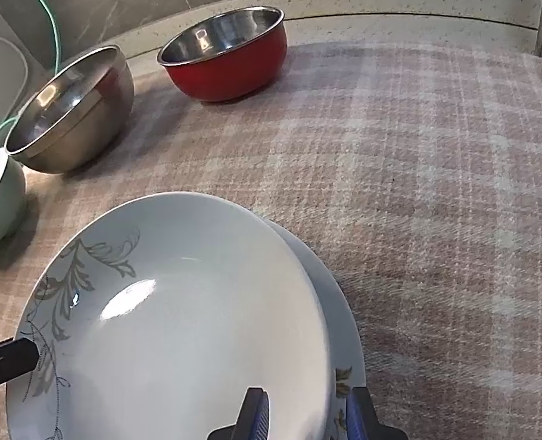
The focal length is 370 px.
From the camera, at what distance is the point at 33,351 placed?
163mm

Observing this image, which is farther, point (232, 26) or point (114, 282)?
point (232, 26)

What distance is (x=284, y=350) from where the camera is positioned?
0.14 m

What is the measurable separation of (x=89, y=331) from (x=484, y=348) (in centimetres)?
21.2

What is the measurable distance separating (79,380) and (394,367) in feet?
0.56

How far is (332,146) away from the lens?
0.781 ft

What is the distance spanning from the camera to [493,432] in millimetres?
122

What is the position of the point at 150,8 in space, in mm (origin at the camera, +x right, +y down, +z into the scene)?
(-187, -337, 480)

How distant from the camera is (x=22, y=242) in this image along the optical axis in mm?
316

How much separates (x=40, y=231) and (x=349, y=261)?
291 millimetres

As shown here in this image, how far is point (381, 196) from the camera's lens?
0.21 metres

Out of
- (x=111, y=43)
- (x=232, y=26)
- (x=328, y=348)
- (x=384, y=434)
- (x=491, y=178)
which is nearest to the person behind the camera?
(x=384, y=434)

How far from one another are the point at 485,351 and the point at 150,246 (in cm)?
17.8

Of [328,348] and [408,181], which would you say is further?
[408,181]

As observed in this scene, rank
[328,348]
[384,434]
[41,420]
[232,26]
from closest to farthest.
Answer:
[384,434], [328,348], [41,420], [232,26]

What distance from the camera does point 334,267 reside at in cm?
19.1

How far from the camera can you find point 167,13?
488 mm

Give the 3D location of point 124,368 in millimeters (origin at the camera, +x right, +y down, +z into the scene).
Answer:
(-78, 73, 170)

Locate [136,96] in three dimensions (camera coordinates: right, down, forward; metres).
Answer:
(-0.153, -0.147, 0.385)

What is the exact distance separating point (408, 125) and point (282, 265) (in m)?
0.15

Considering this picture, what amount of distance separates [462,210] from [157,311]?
0.17 metres

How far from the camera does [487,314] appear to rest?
0.507 ft
